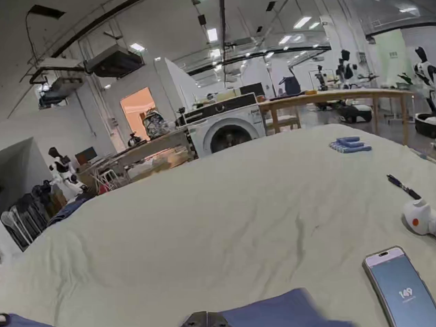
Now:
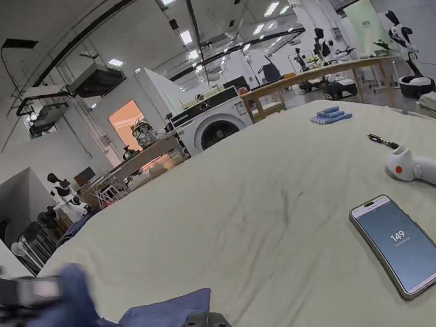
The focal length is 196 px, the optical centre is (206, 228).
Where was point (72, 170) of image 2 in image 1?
[74, 147]
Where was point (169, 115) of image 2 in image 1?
[182, 110]
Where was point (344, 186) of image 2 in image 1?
[360, 227]
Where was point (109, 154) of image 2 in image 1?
[114, 138]
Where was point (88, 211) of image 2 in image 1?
[84, 192]
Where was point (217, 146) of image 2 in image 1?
[228, 151]
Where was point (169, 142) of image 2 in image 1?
[178, 137]
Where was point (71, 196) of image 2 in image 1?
[69, 173]
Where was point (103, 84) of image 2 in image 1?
[121, 66]
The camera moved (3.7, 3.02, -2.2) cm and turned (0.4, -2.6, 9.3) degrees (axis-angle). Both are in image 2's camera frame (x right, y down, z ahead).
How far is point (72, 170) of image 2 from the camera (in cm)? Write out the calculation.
Same point in image 1: (74, 147)
Lens distortion: too large to triangulate
Depth ≈ 503.0 cm
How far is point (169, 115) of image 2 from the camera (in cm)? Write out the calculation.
Same point in image 1: (182, 110)
Lens distortion: too large to triangulate
Depth ≈ 273.7 cm
